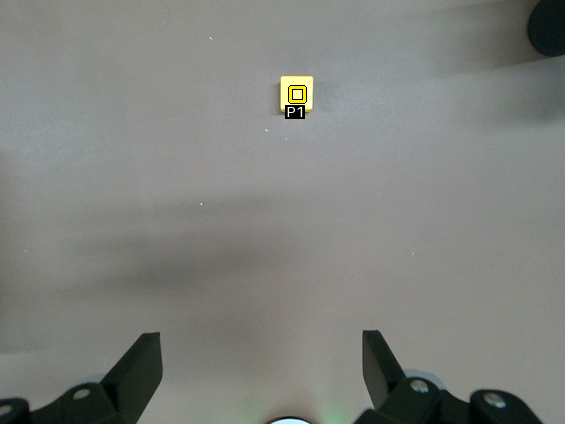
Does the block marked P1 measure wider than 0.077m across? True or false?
false
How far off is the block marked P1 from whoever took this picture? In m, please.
0.525m
